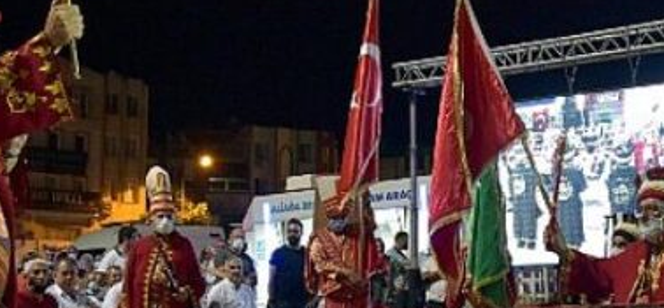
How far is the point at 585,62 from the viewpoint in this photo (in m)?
17.3

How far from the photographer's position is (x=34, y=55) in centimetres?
375

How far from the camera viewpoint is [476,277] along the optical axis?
20.8 ft

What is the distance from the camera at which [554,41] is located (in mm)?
17359

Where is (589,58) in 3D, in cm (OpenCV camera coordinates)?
(400, -149, 1714)

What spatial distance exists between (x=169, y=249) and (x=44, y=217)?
168 feet

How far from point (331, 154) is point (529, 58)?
60.1m

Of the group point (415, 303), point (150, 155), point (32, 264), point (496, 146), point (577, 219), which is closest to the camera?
point (496, 146)

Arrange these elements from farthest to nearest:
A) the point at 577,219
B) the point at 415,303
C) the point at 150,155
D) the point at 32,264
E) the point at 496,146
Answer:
the point at 150,155 > the point at 577,219 > the point at 415,303 > the point at 32,264 > the point at 496,146

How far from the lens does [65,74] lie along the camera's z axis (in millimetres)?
3799

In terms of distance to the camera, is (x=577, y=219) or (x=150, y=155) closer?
(x=577, y=219)

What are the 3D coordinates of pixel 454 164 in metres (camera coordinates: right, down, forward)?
(0.71, 0.06, 6.49)

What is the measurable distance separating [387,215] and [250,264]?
5.94 m

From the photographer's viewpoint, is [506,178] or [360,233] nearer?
[360,233]

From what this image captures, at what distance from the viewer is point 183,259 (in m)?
10.6

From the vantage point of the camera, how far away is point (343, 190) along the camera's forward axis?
36.7 feet

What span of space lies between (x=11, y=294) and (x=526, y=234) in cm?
1547

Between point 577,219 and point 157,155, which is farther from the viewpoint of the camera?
point 157,155

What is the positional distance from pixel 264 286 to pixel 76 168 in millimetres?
41179

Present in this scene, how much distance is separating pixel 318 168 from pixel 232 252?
60.6m

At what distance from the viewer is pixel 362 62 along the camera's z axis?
11442mm

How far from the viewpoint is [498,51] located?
59.4ft

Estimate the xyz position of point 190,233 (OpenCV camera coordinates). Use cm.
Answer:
(-303, 172, 2456)
